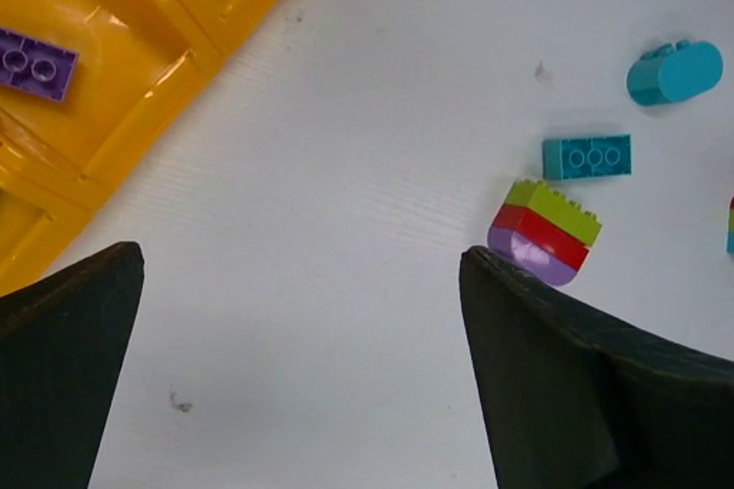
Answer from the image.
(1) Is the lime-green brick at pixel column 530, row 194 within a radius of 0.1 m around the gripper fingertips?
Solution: no
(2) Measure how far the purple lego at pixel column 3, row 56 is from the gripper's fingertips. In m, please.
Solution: 0.256 m
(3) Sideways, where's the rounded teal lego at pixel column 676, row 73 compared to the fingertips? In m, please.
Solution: right: 0.277 m
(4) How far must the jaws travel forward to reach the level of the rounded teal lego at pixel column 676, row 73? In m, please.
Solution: 0.256 m
